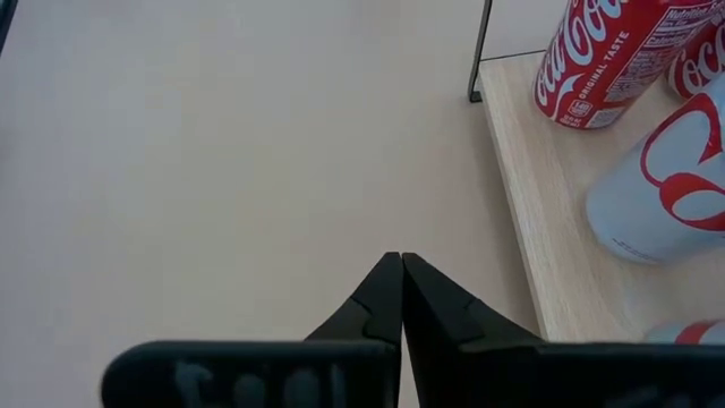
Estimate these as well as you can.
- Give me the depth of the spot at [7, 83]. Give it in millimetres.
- 423mm
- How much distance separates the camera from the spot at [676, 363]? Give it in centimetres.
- 3.4cm
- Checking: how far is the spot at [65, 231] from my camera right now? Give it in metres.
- 0.342m
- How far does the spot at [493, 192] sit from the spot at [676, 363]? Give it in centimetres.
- 29.4cm
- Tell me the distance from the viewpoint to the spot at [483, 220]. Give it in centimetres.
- 30.5cm
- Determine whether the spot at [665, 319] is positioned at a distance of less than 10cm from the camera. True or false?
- False
